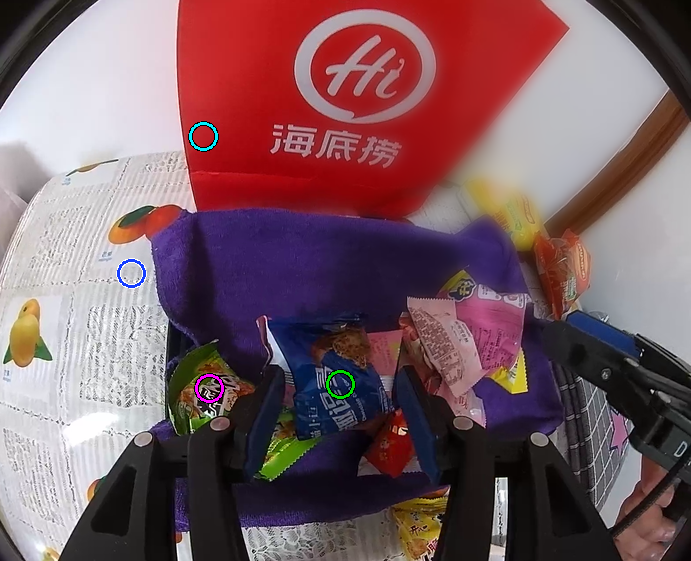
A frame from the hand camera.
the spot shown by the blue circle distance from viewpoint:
17.2cm
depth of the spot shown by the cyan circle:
15.0cm
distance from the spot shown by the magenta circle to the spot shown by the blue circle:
14.0cm
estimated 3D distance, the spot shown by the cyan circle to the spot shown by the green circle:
18.0cm
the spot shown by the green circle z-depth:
11.6cm
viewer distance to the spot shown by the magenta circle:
11.0cm
